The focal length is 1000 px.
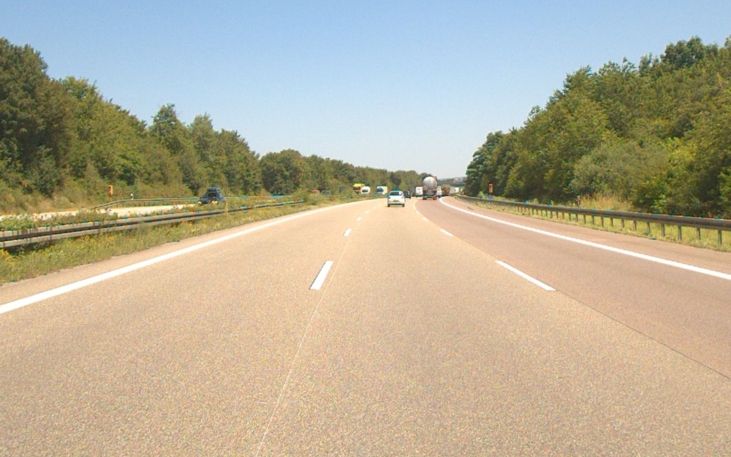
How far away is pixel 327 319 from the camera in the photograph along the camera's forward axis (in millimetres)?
12130

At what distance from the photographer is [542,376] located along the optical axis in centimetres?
842

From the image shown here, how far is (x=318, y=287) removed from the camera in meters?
16.2

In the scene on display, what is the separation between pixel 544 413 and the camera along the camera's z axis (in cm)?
702

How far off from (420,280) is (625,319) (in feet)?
19.1

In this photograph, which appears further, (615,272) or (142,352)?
(615,272)

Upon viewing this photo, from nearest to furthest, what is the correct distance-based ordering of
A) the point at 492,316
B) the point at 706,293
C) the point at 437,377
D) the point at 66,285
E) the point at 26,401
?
1. the point at 26,401
2. the point at 437,377
3. the point at 492,316
4. the point at 706,293
5. the point at 66,285

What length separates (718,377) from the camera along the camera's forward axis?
8329mm

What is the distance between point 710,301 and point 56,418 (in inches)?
394

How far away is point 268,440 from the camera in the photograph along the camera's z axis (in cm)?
635

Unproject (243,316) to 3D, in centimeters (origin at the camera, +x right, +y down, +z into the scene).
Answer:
(-151, 103, 1252)

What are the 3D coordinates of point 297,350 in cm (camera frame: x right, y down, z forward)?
(-67, 114, 984)

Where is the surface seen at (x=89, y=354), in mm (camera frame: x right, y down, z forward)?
(-2628, 1146, 9676)

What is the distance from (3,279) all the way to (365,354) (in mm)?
10116

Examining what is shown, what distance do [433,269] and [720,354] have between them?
35.1 ft

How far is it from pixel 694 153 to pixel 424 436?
46.1m

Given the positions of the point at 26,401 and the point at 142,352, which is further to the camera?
the point at 142,352

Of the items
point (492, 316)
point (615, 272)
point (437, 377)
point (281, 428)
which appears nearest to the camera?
point (281, 428)

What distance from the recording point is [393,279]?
1798 cm

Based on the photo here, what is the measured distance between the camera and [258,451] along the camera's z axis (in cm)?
611

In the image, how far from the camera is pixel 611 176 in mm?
70987

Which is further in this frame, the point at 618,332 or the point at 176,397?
the point at 618,332

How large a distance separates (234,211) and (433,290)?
35.4 metres
